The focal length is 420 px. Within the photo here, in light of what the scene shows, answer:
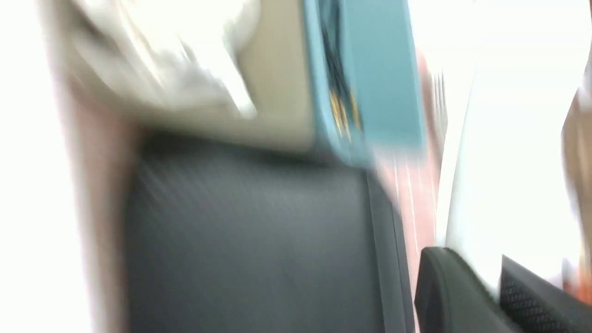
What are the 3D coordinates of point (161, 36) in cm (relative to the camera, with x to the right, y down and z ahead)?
(-10.6, -10.5, 32.6)

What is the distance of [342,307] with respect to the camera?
1.644 ft

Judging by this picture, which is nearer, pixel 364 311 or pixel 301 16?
pixel 301 16

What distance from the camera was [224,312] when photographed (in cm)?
38.3

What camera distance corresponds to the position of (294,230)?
0.460 metres

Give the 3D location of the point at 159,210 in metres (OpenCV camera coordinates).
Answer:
(-0.115, 0.033, 0.349)

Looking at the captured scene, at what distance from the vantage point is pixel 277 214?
1.461ft

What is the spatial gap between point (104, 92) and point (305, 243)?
258mm

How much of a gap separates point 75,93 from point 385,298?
44.6 centimetres

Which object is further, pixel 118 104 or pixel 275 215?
pixel 275 215

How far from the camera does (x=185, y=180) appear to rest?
0.369 m

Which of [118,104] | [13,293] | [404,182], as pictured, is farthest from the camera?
[404,182]

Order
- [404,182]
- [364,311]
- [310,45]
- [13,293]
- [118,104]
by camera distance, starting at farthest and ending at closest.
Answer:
[404,182]
[364,311]
[310,45]
[118,104]
[13,293]

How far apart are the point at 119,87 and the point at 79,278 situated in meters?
0.143

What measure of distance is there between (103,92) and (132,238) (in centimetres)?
11.4

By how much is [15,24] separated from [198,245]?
21.5 cm

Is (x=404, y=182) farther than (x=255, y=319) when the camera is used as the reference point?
Yes

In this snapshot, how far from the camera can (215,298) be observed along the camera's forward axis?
0.379m

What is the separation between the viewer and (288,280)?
1.462ft

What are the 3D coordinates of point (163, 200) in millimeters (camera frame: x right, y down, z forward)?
(-114, 24, 352)

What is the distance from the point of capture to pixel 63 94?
30.4 cm

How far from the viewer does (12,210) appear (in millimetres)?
277

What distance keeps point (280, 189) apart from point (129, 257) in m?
0.174
